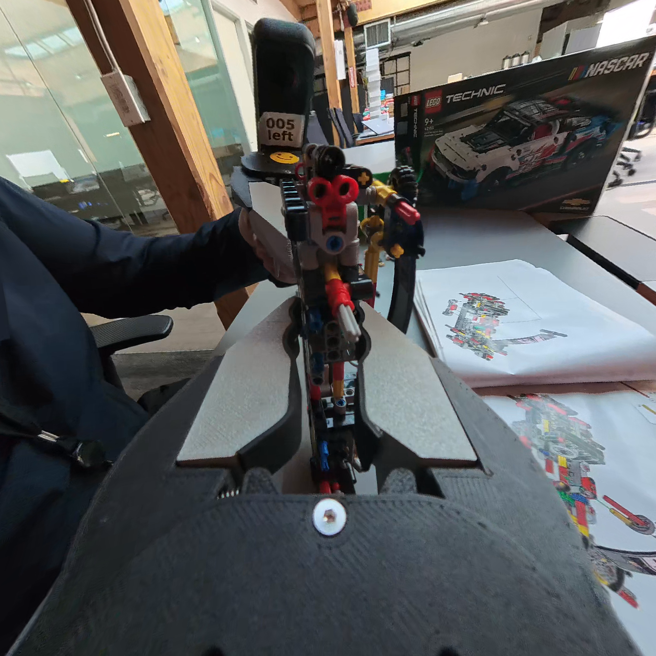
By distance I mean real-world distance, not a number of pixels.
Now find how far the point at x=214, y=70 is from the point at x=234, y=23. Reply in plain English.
In the real scene, the point at x=234, y=23 and the point at x=214, y=70 are separated by 119.2 cm, point to point.
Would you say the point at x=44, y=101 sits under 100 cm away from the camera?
no
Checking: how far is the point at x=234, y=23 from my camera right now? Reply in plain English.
The distance between the lens and the point at x=234, y=23 is 412.7 cm.
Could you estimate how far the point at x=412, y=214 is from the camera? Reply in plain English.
Relative to the camera, the point at x=412, y=214 sits at a depth of 9.8 cm.
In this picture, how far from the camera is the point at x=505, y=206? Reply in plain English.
Relative to the camera, the point at x=505, y=206 sits at a depth of 65.8 cm.
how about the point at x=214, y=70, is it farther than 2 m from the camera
yes
